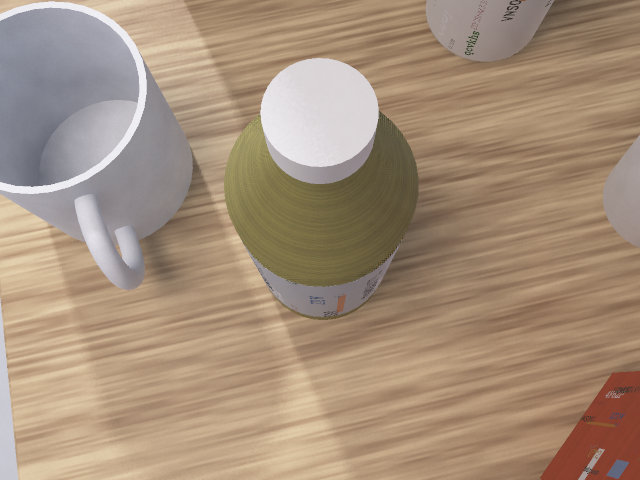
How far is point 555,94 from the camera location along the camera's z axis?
34.8 cm

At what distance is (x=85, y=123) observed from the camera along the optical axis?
342mm

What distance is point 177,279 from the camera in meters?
0.324

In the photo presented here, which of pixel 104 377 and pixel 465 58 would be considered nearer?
pixel 104 377

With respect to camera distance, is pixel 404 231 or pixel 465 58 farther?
pixel 465 58

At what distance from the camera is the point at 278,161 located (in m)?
0.160

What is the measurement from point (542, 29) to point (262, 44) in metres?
0.165

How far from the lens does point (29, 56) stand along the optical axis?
0.944 ft

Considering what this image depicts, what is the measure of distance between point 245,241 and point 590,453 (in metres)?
0.185

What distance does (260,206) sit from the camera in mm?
187

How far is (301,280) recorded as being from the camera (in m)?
0.208

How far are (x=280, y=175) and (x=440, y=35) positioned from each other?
0.214 m

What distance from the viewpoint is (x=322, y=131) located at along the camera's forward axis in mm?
153

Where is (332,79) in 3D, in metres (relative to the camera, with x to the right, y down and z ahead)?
(0.003, -0.041, 0.156)

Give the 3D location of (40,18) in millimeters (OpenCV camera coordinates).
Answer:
(-123, -98, 268)

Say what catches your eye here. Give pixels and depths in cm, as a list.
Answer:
- mug (79, 124): 34.2 cm

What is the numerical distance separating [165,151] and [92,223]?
5.5cm
